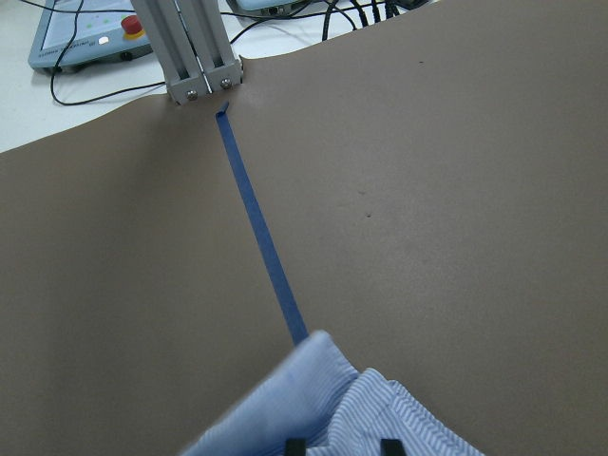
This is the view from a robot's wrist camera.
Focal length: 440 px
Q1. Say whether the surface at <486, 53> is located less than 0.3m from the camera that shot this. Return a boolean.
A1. False

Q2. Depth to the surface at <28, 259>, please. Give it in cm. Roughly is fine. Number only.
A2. 33

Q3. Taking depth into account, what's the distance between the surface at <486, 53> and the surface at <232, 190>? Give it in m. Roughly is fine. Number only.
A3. 0.25

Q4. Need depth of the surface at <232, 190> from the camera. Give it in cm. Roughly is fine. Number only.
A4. 34

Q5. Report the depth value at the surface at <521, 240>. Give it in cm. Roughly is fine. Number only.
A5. 28

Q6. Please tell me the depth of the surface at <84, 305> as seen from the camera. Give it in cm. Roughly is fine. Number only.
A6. 30

